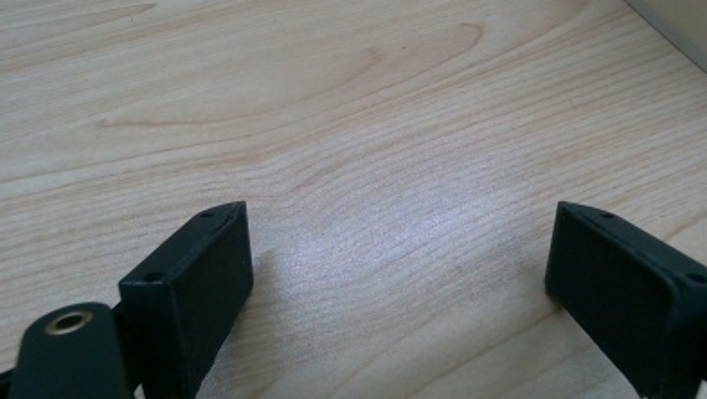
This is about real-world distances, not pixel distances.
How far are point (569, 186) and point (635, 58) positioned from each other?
0.218 ft

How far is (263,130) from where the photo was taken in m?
0.13

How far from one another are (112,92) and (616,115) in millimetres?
170

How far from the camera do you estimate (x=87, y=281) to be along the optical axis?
4.03 inches

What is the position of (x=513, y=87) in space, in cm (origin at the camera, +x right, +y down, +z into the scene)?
(5.5, -3.9, 13.3)

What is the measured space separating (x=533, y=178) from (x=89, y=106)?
0.14 metres

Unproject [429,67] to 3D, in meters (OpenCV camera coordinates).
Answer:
(0.027, -0.047, 0.138)

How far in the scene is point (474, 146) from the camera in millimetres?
122

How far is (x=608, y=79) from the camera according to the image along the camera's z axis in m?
0.14

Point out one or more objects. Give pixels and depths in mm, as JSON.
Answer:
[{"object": "tub", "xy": [698, 27], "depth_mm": 135}]

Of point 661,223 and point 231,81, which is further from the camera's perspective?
point 231,81

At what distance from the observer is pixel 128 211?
0.368ft

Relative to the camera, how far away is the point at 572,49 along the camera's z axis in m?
0.14

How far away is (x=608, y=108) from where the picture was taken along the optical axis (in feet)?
0.42

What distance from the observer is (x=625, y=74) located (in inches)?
5.36

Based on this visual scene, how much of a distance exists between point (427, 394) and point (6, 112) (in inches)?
6.18
